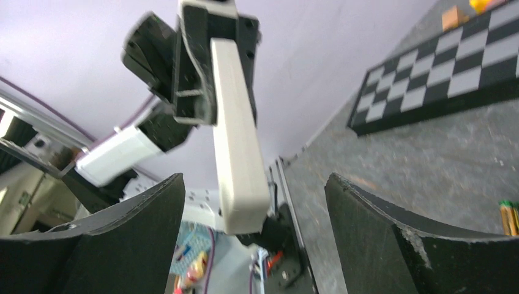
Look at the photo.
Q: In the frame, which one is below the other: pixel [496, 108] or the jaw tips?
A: the jaw tips
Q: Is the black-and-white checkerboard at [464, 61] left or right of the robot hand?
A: right
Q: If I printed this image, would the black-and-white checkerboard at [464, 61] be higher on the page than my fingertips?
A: yes
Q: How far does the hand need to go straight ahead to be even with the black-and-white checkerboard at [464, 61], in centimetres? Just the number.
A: 24
